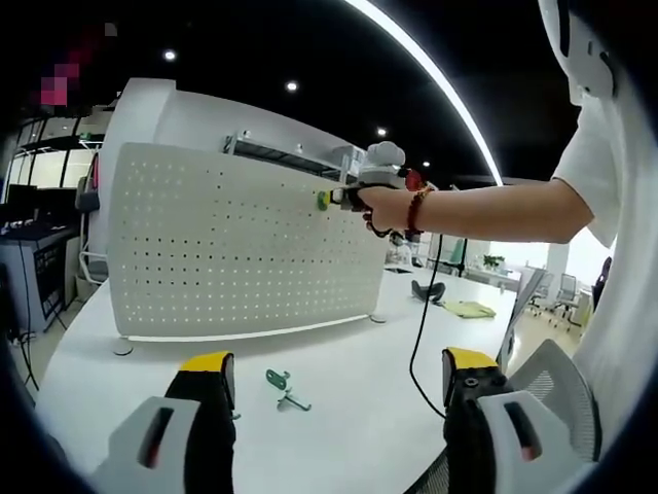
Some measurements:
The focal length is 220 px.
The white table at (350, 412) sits 26.6 cm from the camera.
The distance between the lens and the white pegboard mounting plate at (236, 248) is 39.2 cm.
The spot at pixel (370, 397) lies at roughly 30.5 cm from the camera.
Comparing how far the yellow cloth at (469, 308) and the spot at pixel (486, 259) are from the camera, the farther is the spot at pixel (486, 259).
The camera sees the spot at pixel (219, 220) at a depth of 36.1 cm.
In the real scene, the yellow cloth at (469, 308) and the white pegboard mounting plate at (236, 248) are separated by 95.1 cm, point to point.
